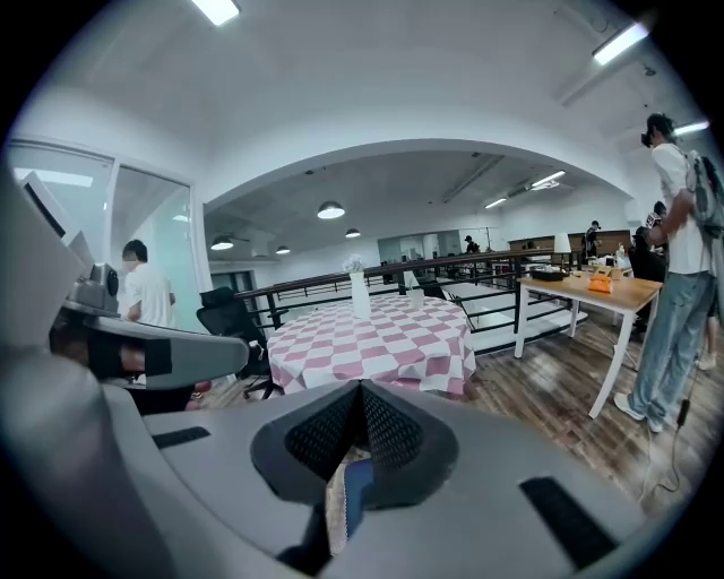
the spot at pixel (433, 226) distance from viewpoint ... 4960 millimeters
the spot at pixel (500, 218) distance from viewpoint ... 4728 millimeters
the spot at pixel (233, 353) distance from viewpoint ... 95 millimeters
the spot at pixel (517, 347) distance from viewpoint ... 1228 millimeters
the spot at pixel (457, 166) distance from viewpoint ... 3265 millimeters
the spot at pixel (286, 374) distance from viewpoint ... 521 millimeters
